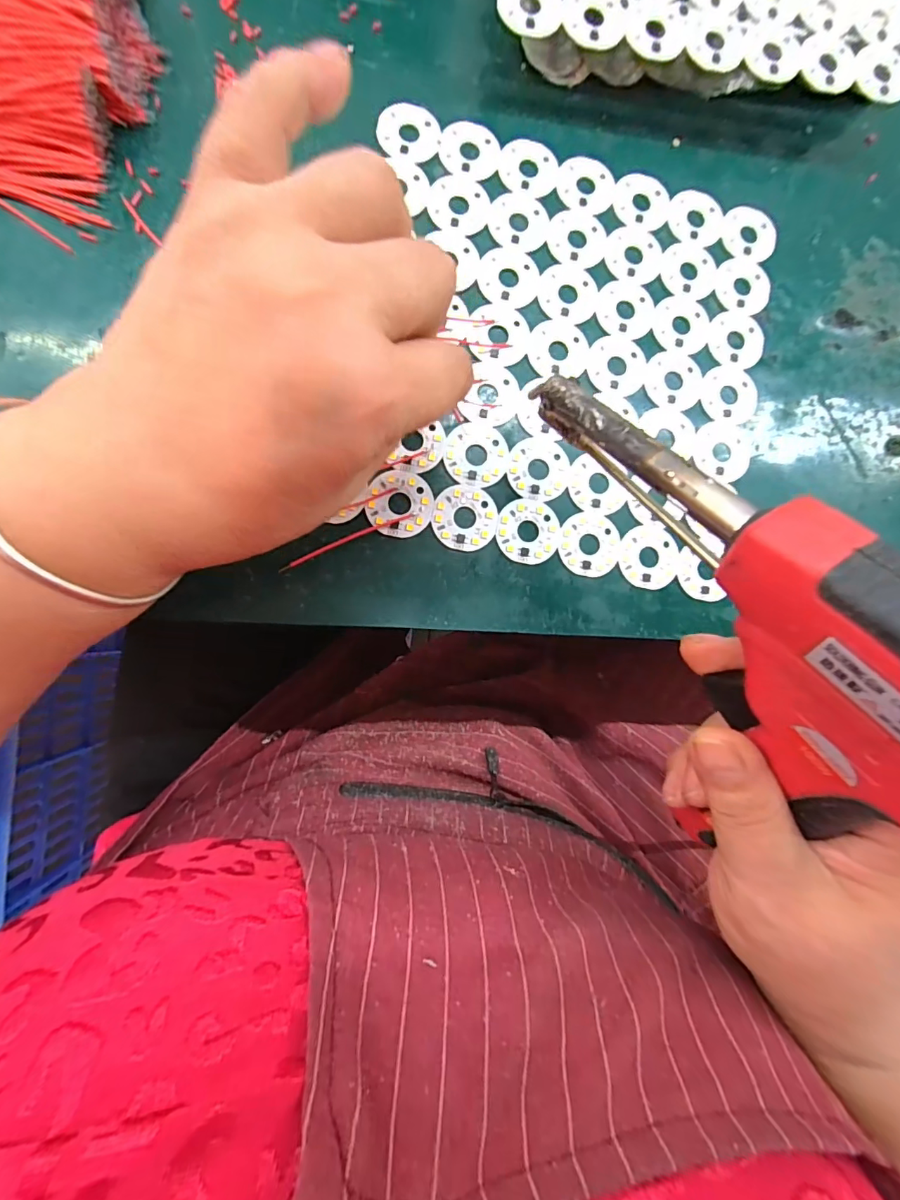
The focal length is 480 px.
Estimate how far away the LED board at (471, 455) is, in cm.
22.5
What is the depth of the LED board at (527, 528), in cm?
22.5
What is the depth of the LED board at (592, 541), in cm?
22.9
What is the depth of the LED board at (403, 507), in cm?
21.8
